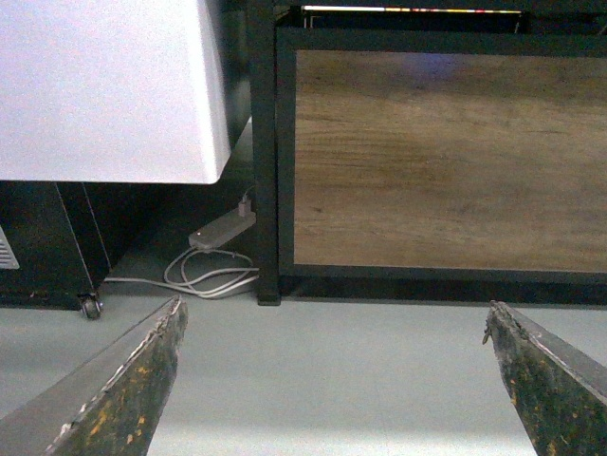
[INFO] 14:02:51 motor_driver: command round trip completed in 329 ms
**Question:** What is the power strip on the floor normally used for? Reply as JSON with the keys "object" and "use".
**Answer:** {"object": "power strip", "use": "supplying electricity to several devices from one wall outlet"}

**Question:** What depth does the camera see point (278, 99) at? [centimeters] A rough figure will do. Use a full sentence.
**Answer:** Seen from the camera, point (278, 99) lies at a depth of 60cm.

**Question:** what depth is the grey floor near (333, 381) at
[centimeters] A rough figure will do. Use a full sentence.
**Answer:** Along the camera's viewing axis, the grey floor near (333, 381) is 70cm out.

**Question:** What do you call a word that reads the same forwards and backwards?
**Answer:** A palindrome

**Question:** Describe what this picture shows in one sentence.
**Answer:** A view low to a pale grey floor shows a wood-look panel in a black frame, a white panel at the upper left, and a power strip with a light-coloured cable lying behind, with gripper fingers at the lower edges.

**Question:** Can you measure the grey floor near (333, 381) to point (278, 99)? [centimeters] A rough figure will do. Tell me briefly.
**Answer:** Straight-line distance, the grey floor near (333, 381) to point (278, 99): 51cm.

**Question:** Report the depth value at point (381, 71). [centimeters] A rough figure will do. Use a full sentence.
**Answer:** The range from the camera to point (381, 71) is 57cm.

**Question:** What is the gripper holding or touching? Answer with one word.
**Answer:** Nothing

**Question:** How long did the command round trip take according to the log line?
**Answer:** 329 ms

